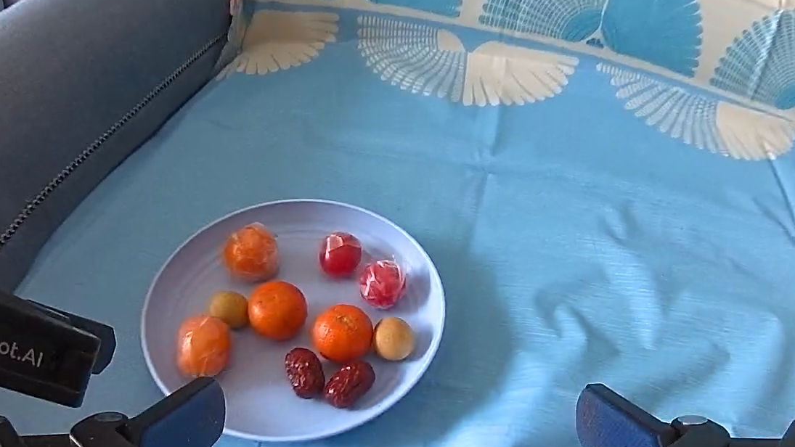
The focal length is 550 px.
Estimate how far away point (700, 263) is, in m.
0.397
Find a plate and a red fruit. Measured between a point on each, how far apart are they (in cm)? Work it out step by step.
Plate: at (262, 408), depth ≈ 30.5 cm
Red fruit: at (339, 257), depth ≈ 37.1 cm
Gap across the image ≈ 9.7 cm
Depth gap = 37.1 − 30.5 = 6.6 cm
Distance = √(gap across the image² + depth gap²) = √(9.7² + 6.6²) = 11.7 cm
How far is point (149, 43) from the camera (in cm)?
48.6
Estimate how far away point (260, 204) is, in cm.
39.8
